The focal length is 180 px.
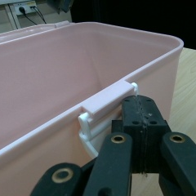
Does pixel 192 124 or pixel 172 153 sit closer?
pixel 172 153

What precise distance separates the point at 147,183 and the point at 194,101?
0.554 feet

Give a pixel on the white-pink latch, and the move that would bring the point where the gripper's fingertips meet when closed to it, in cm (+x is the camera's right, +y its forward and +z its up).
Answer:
(107, 101), offset (-2.0, -1.5, 0.5)

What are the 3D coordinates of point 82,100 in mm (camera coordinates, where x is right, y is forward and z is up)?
(-24, 305, -3)

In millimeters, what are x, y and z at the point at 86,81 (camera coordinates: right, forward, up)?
(-18, 294, 26)

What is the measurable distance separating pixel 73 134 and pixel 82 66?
7.60 inches

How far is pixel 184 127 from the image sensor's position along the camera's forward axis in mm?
237

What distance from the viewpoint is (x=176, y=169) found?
0.06 meters

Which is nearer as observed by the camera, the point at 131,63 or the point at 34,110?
the point at 131,63

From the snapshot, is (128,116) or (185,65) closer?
(128,116)

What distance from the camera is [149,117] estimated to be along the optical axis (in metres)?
0.08

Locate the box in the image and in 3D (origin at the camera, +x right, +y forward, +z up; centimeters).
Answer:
[31, 81], at (-8.2, 23.5, 2.0)

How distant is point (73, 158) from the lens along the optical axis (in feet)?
0.34

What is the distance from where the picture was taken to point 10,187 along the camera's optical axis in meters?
0.09

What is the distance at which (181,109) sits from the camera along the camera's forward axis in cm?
26.8

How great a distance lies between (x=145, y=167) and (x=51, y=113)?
0.21 m

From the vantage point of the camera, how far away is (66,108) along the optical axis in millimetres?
289

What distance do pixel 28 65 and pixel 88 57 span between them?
86 mm

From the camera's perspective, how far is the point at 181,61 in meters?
0.40
